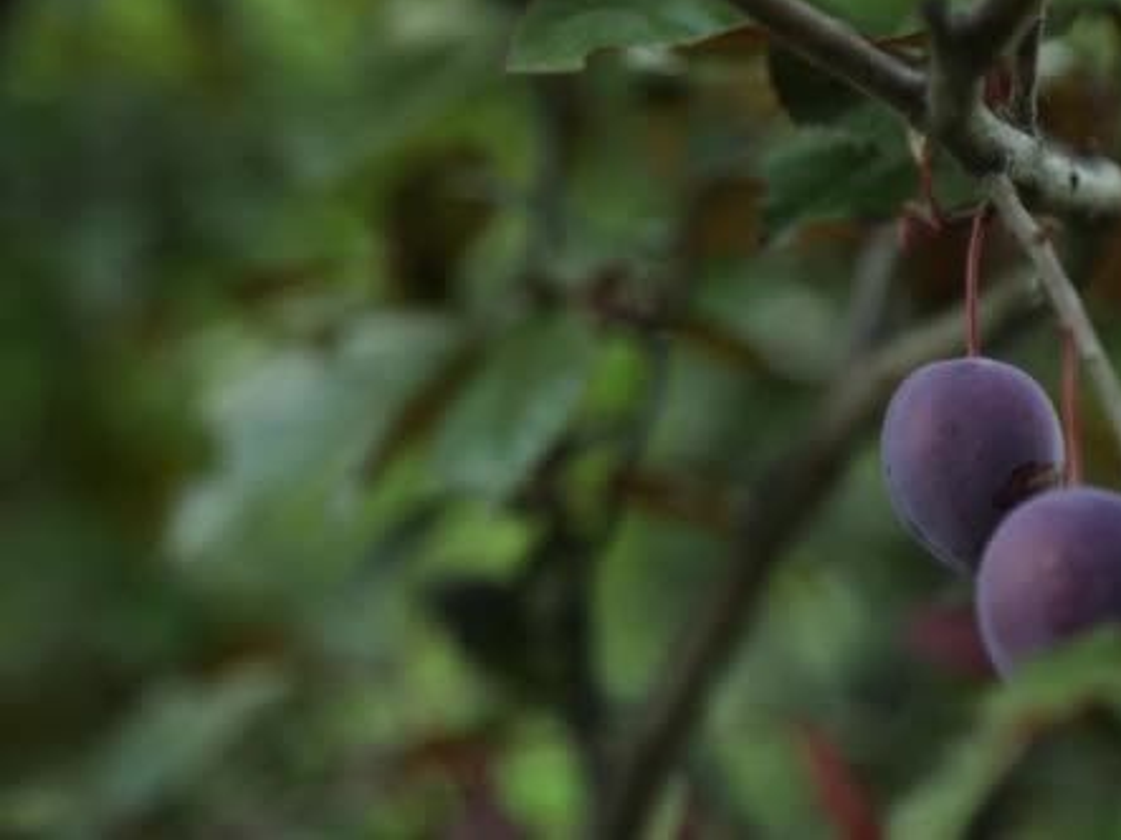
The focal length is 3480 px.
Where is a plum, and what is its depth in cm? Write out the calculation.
Location: (967, 451)
Endpoints: (929, 550), (1003, 363)
Span in the image = sqrt((1003 - 929)^2 + (550 - 363)^2) = 201 px
Real span: about 2.7 cm
Depth = focal length * real span / span in the image = 3480 * 2.7 / 201 = 46.7 cm
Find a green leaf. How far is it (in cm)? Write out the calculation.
Location: (307, 426)
Endpoints: (173, 542), (436, 317)
Span in the image = sqrt((436 - 173)^2 + (542 - 317)^2) = 346 px
Real span: about 7.1 cm
Depth = focal length * real span / span in the image = 3480 * 7.1 / 346 = 71.4 cm
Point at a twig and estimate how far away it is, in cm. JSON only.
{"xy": [1114, 408], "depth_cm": 42.7}
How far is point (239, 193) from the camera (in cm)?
97.0
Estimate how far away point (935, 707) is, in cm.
83.1
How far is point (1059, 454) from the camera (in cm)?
46.8
